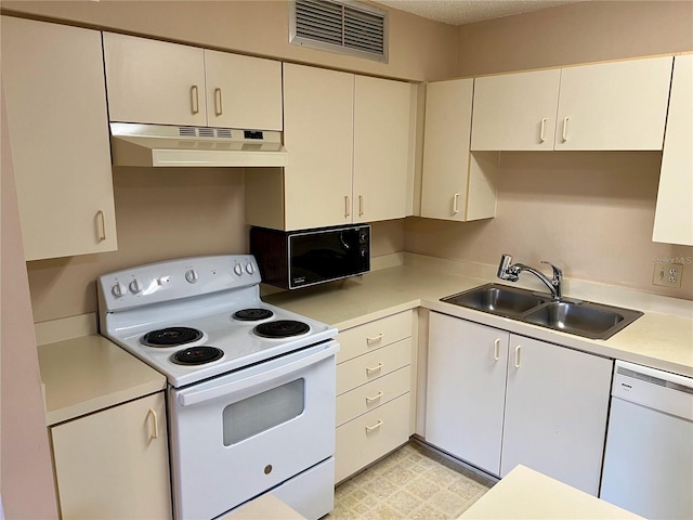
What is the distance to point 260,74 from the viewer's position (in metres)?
2.09

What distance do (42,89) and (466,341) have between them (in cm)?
200

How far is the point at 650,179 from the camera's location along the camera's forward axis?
2.35 metres

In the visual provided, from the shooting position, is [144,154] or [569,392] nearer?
[144,154]

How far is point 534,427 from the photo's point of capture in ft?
7.46

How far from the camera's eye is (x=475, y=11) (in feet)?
8.82

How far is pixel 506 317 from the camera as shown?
2328 millimetres

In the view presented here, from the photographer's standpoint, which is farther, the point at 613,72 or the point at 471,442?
the point at 471,442

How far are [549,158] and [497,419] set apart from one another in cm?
137

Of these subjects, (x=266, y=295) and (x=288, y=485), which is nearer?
(x=288, y=485)

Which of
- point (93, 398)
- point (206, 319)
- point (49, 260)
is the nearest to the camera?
point (93, 398)

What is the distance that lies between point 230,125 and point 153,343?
2.98 ft

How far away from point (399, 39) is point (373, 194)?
0.81 metres

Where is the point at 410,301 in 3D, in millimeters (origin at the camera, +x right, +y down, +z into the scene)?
(327, 212, 2578)

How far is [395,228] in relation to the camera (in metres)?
3.32

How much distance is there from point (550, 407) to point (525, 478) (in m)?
1.13

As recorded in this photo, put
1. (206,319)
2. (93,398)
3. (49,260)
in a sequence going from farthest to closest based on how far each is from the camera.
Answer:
(206,319), (49,260), (93,398)

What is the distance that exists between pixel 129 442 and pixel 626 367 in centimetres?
182

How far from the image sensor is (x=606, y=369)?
6.58 feet

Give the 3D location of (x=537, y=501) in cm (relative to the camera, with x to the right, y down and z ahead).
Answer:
(41, 52, 110)

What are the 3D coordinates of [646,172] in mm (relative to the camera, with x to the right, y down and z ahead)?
(1394, -405, 2355)

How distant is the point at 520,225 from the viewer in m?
2.85

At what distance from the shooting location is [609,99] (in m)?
2.16
